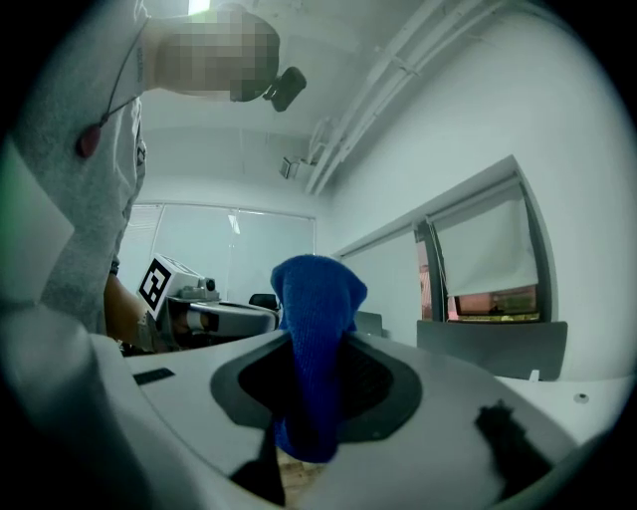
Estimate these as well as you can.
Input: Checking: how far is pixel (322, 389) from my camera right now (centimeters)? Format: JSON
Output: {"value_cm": 7}
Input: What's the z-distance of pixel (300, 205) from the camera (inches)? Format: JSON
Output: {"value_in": 91}
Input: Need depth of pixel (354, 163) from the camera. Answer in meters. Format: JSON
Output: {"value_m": 1.85}
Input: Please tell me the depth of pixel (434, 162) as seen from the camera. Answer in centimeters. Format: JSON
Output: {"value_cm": 78}
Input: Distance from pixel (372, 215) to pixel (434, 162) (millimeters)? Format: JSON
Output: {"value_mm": 739}
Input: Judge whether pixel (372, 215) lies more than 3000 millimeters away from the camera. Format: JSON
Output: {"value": false}
